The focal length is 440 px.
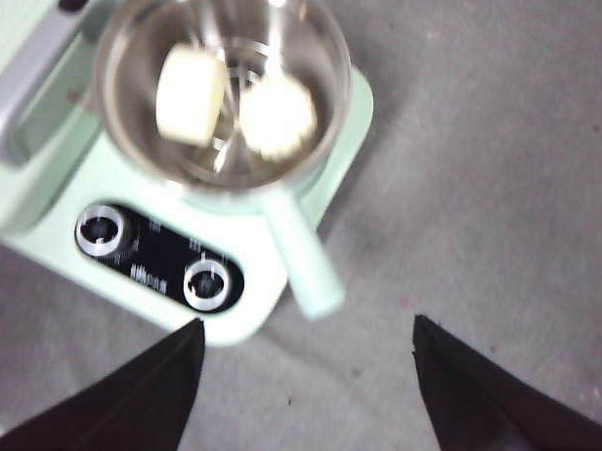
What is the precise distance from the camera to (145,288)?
0.33 m

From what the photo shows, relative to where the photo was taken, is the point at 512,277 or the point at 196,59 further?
the point at 512,277

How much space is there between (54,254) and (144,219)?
0.07 m

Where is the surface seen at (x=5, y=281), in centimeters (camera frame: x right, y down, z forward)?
(-25.0, 4.8, 37.9)

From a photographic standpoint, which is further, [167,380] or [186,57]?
[186,57]

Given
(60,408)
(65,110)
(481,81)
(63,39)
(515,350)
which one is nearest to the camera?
(60,408)

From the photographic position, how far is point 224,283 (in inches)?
12.60

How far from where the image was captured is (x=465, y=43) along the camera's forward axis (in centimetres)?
43.5

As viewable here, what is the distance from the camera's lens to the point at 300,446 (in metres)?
0.38

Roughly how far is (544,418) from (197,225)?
29.6 cm

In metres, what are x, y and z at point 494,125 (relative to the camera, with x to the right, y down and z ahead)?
(0.188, -0.097, 0.426)

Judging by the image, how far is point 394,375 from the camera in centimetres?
38.9

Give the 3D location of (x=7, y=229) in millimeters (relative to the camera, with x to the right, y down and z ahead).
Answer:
(-206, 3, 315)

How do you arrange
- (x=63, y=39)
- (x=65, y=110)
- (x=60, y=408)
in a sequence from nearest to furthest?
(x=60, y=408) → (x=63, y=39) → (x=65, y=110)

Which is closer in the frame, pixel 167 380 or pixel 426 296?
pixel 167 380

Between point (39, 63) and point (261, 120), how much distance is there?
0.14 m

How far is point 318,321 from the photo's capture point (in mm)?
391

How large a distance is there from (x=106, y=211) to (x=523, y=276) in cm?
36.1

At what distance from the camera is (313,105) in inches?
11.74

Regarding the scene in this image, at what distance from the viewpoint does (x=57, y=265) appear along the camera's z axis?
33.2 cm

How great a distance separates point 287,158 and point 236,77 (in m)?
0.07

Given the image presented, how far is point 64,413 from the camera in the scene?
7.7 cm
